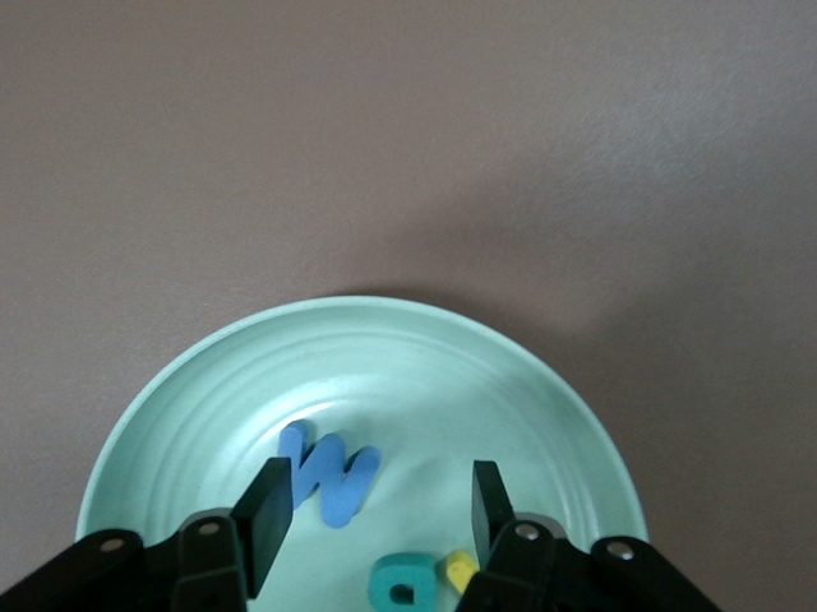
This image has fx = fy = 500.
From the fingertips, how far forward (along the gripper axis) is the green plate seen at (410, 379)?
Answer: Something like 2.7 cm.
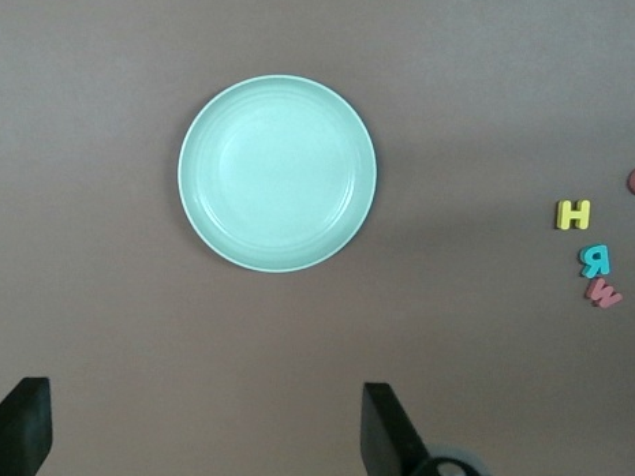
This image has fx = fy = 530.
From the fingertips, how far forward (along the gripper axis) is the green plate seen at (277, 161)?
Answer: Something like 39.5 cm.
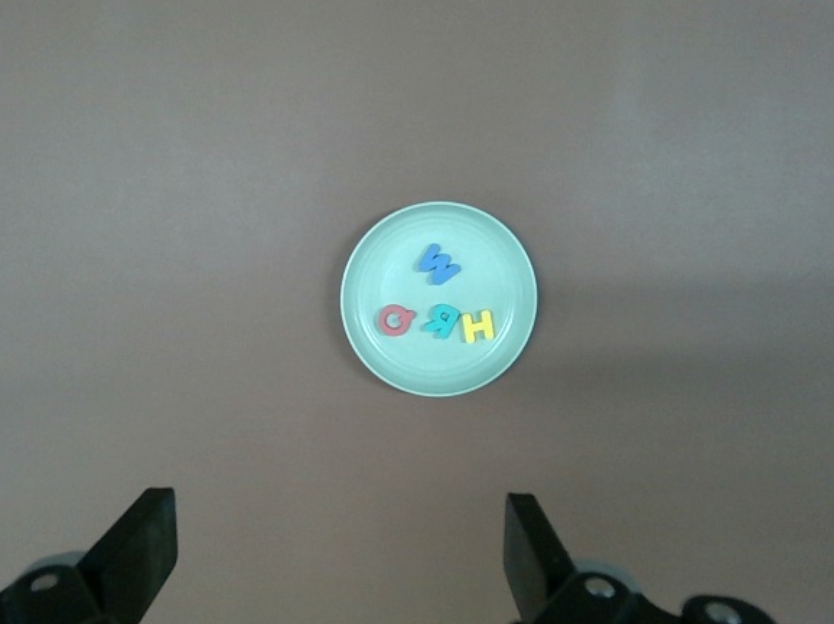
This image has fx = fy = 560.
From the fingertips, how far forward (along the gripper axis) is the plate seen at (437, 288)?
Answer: Something like 42.9 cm.
